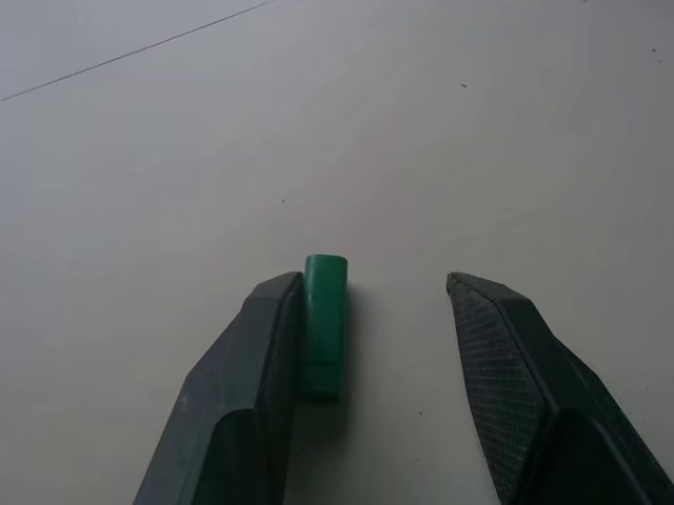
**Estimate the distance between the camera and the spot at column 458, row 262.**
Approx. 4 inches

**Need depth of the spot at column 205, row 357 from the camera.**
Approx. 3 inches

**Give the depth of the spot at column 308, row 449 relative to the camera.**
Approx. 3 inches

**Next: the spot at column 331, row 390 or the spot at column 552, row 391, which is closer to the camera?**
The spot at column 552, row 391

